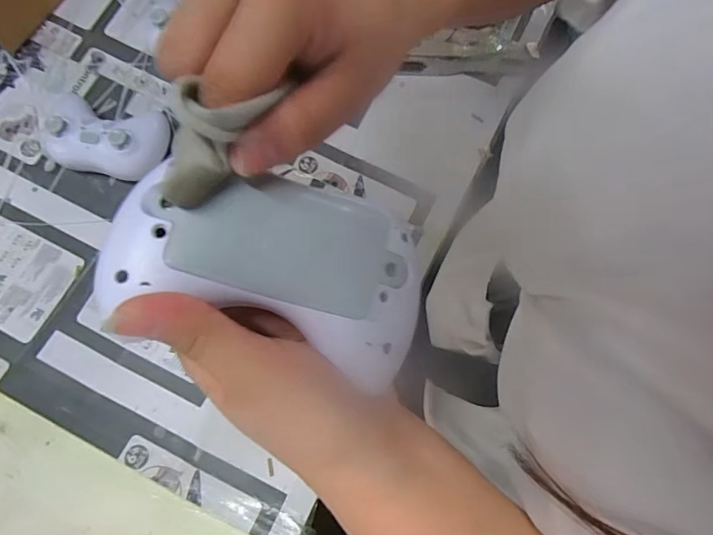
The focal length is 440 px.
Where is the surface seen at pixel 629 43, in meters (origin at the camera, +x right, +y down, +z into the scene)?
(0.095, -0.078, 0.154)

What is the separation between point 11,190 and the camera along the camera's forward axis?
446mm

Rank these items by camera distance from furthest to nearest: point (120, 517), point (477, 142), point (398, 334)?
point (477, 142)
point (120, 517)
point (398, 334)

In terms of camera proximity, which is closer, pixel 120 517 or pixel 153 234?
pixel 153 234

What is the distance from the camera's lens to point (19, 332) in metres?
0.41

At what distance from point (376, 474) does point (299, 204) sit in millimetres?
99

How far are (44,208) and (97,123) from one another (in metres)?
0.11

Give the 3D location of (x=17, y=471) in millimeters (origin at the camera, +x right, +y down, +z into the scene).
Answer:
(-296, 178, 384)

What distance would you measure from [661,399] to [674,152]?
0.248ft

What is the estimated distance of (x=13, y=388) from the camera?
396 mm

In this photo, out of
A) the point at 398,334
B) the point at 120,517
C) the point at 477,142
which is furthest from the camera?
the point at 477,142

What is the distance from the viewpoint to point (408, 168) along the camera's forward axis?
44.9cm

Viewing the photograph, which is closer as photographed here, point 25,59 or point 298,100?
point 298,100

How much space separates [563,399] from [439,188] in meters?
0.32

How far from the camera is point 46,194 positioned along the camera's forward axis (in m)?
0.45

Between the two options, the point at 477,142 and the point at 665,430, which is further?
the point at 477,142

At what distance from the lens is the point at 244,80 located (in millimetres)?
127

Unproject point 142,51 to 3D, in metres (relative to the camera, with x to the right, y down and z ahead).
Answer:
(-0.231, -0.233, 0.476)

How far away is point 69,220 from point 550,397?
46.1 centimetres

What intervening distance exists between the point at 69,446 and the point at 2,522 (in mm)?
82

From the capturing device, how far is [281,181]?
15.5cm

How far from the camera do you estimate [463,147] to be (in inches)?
17.96

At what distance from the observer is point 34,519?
0.38 metres
